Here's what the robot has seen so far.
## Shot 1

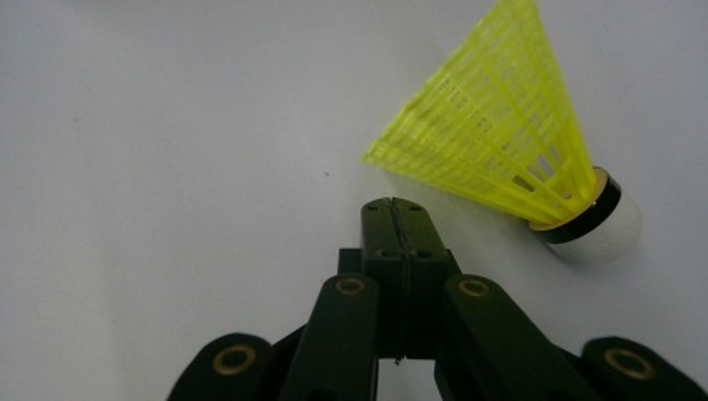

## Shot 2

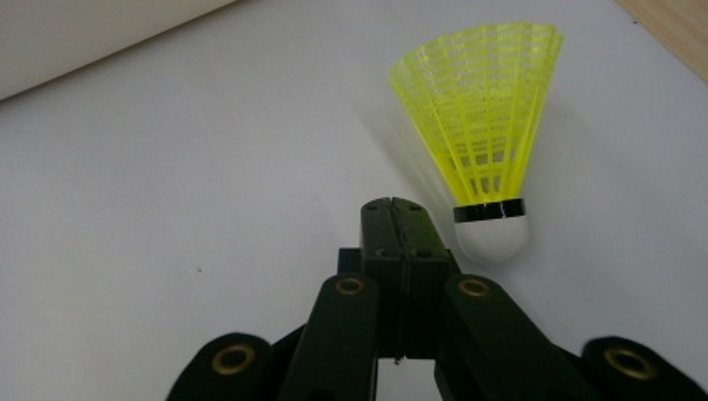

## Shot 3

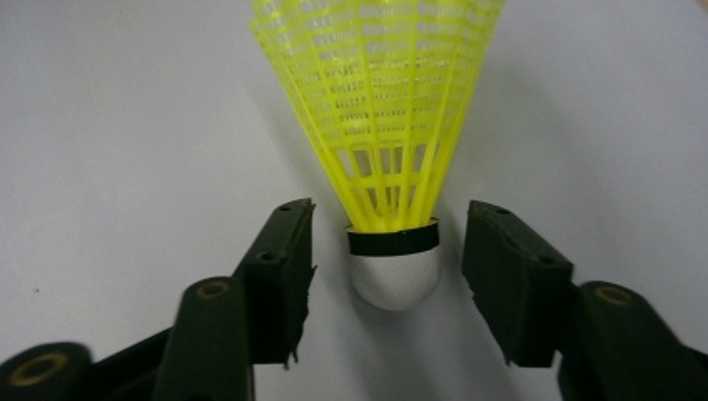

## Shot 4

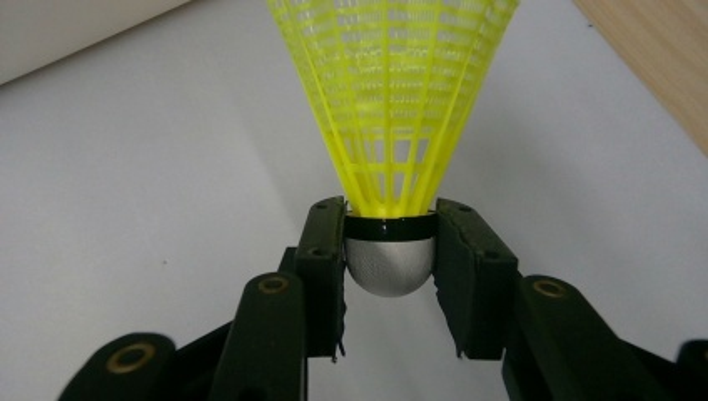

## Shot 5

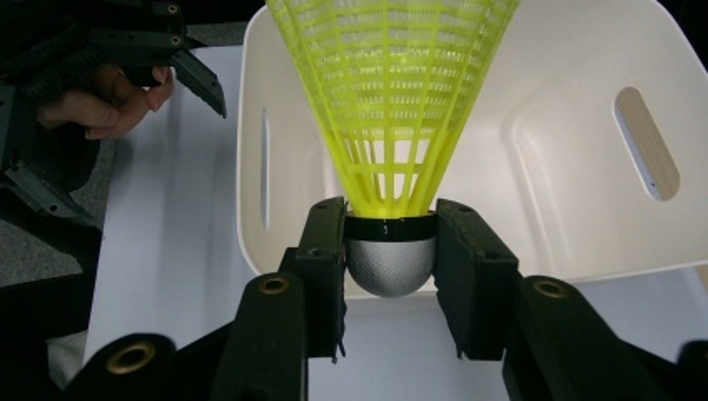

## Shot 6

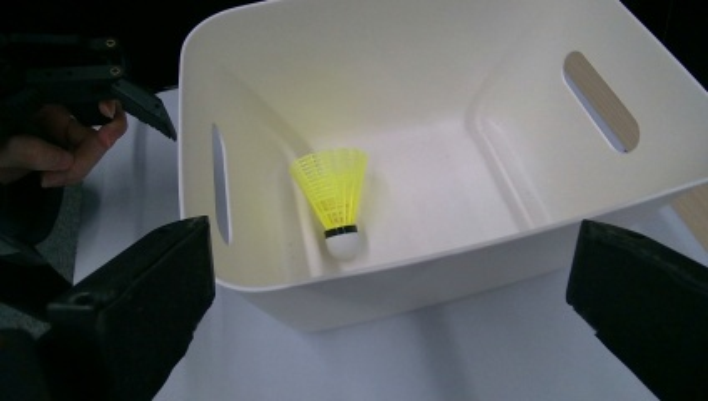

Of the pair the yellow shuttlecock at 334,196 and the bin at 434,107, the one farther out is the bin.
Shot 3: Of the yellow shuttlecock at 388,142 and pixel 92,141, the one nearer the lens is the yellow shuttlecock at 388,142.
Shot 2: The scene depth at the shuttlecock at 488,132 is 13 centimeters.
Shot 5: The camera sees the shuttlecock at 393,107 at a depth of 8 centimeters.
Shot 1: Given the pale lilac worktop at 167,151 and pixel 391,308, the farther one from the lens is the pale lilac worktop at 167,151.
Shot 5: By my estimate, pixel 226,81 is 37 centimeters from the camera.
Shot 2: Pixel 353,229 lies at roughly 16 centimeters from the camera.
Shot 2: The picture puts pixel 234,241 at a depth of 16 centimeters.
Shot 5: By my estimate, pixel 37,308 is 43 centimeters from the camera.
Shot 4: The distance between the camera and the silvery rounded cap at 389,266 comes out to 9 centimeters.
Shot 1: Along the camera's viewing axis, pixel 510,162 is 10 centimeters out.
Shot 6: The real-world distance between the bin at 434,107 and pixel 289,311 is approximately 24 centimeters.
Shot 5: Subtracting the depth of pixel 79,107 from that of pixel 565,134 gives 9 centimeters.
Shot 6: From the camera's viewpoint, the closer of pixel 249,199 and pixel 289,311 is pixel 289,311.
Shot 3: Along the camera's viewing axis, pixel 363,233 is 9 centimeters out.
